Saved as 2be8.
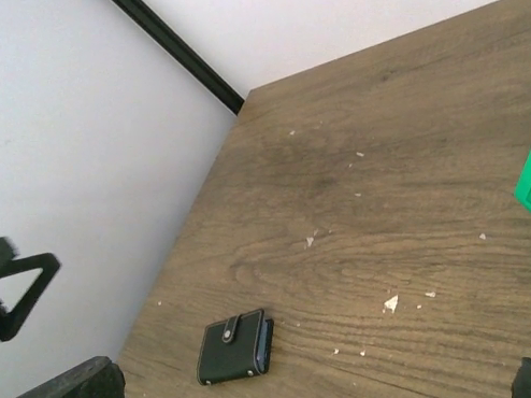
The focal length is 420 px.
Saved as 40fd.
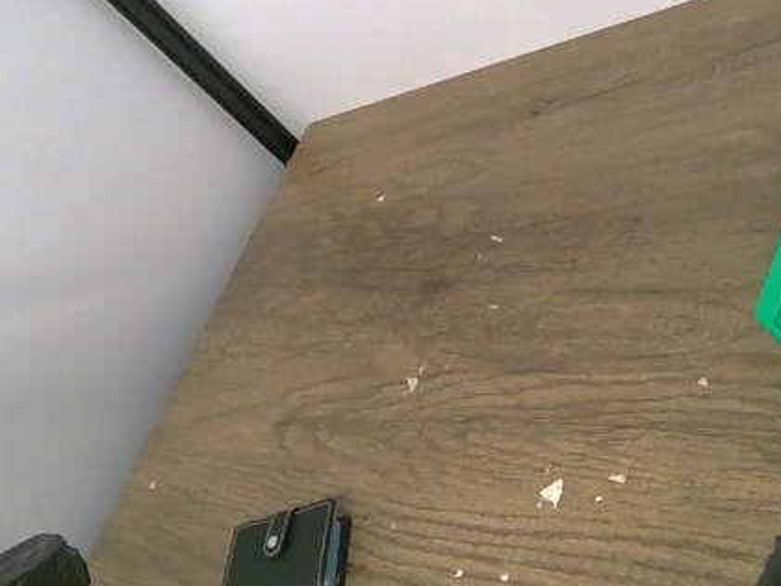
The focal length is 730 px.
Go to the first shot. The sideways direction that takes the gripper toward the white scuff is right.
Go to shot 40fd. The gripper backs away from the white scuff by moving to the left.
